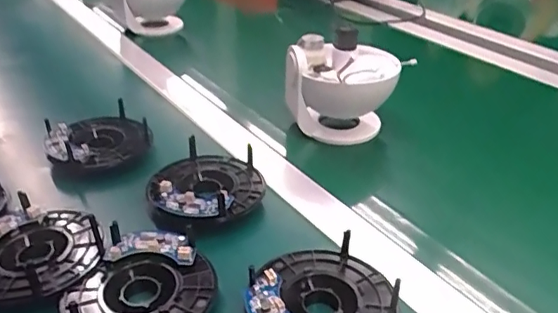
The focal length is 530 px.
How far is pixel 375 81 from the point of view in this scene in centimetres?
55.4

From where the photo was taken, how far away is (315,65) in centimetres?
58.6

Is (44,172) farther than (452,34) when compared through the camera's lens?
No

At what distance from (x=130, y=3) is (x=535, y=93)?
0.909m

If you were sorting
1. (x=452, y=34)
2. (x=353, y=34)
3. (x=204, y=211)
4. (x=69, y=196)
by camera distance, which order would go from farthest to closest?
(x=452, y=34) → (x=353, y=34) → (x=69, y=196) → (x=204, y=211)

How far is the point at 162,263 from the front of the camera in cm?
38.3

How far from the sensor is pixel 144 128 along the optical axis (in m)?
0.558

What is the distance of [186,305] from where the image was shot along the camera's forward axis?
0.356 m

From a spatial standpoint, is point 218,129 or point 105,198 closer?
point 105,198

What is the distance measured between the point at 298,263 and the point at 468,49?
83.7 cm

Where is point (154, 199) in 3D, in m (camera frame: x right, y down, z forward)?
(-0.104, 0.036, 0.448)

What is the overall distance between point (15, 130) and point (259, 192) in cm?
28.5

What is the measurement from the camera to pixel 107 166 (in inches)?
19.70

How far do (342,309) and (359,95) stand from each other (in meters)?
0.265

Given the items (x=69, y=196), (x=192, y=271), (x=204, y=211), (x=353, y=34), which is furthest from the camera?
(x=353, y=34)

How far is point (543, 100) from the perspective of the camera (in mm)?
1189

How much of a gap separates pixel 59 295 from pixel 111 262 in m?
0.040

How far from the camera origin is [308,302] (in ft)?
1.210

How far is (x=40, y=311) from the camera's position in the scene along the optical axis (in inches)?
14.16

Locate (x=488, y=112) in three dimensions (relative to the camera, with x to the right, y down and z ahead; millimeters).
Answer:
(451, -94, 1145)

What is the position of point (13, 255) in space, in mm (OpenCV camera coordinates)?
(-195, 73, 391)

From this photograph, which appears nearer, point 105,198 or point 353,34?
point 105,198
